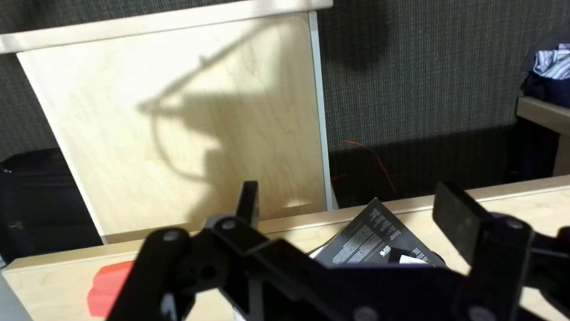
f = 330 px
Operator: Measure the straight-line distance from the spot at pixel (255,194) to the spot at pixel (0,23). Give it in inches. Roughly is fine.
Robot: Around 50 in
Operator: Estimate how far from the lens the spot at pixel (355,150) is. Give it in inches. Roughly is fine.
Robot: Around 47 in
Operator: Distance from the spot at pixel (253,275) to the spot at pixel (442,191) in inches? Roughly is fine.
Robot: Around 4 in
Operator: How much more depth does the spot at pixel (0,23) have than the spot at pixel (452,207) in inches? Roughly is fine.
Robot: Around 33 in
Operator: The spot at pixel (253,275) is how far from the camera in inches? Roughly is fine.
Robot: Around 4 in
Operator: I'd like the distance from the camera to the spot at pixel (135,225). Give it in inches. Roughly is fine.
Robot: Around 19 in
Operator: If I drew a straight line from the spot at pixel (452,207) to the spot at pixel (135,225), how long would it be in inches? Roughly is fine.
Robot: Around 18 in
